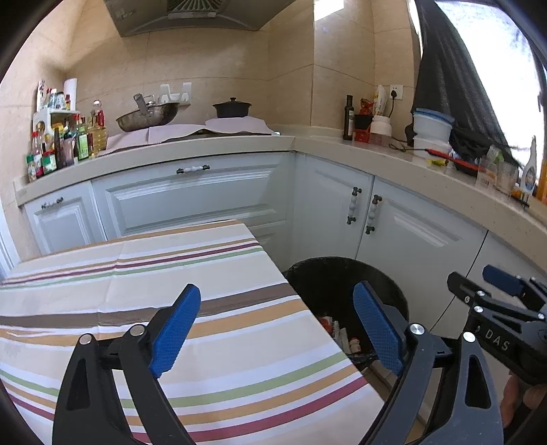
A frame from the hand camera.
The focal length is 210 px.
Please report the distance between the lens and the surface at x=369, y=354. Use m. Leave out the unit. 0.258
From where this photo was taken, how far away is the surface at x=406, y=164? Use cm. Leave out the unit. 38.9
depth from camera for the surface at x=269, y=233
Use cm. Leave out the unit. 95.3
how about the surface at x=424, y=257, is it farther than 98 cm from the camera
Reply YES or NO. NO
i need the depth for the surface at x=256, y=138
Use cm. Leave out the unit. 70.7
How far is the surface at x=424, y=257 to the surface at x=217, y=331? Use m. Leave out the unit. 0.474
